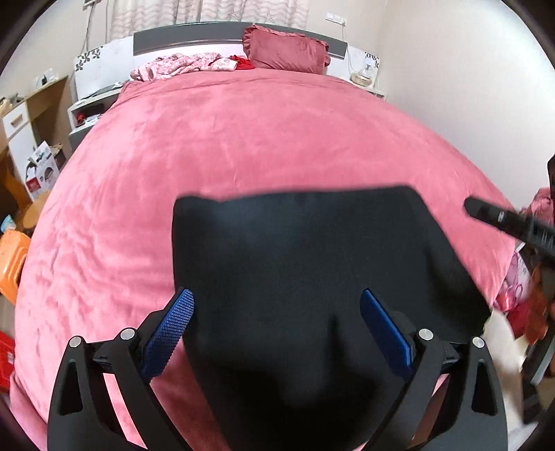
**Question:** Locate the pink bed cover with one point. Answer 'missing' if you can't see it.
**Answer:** [243, 146]

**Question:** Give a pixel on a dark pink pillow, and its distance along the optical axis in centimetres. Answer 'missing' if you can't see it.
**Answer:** [288, 52], 121.2 cm

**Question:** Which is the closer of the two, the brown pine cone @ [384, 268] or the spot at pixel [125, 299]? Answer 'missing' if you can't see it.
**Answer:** missing

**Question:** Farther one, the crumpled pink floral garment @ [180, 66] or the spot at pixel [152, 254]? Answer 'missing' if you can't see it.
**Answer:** The crumpled pink floral garment @ [180, 66]

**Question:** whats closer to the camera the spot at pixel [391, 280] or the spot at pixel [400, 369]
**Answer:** The spot at pixel [400, 369]

